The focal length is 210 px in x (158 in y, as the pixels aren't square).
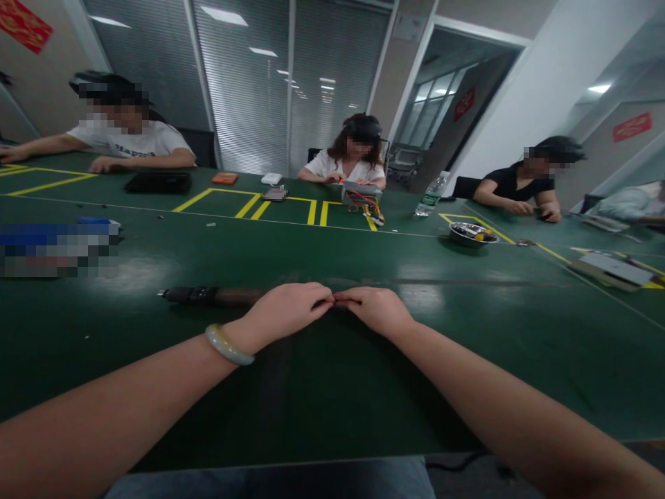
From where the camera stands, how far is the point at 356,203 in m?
0.809

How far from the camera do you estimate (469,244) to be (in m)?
0.716

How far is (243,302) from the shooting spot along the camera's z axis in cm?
33.5

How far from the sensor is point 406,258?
587 mm

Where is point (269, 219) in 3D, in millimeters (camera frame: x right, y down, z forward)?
(-197, -124, 676)

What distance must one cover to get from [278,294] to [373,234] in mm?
455

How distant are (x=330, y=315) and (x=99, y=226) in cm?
59.6

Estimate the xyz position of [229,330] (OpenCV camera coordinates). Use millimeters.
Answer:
(-121, 127, 260)

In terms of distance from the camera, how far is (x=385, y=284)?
1.536ft

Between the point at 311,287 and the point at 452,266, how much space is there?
0.445 m

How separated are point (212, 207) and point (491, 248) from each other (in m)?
0.941

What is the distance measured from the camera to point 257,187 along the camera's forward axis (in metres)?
0.918

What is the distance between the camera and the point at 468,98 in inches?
89.69

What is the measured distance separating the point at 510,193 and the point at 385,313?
1579mm

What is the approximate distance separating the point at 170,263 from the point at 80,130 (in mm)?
966

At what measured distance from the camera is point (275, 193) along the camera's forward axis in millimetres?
868

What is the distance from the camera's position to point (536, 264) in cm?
64.8

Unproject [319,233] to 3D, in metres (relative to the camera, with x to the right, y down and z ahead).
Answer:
(-0.037, -0.063, 0.643)
